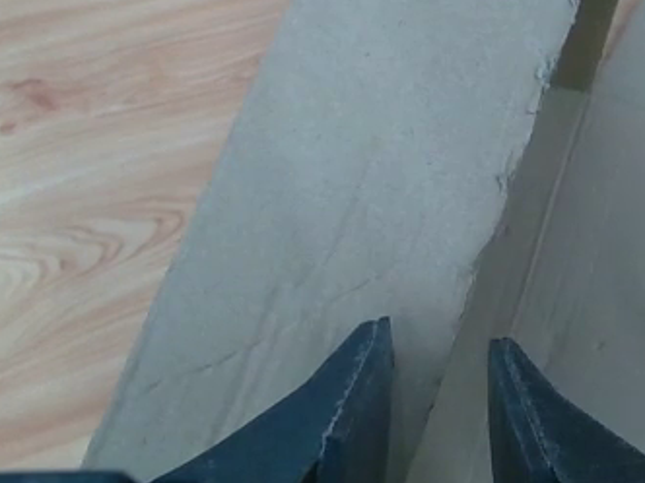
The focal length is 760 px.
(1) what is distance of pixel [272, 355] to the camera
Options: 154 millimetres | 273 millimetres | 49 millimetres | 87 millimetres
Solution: 154 millimetres
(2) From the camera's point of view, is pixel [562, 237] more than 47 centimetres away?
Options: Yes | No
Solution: No
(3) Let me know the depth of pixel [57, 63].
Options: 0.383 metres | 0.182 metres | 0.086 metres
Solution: 0.383 metres
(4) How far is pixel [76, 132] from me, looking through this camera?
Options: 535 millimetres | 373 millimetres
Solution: 373 millimetres
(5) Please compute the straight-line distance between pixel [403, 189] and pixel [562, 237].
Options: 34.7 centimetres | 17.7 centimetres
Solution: 17.7 centimetres
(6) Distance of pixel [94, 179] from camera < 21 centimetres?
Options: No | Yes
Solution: No
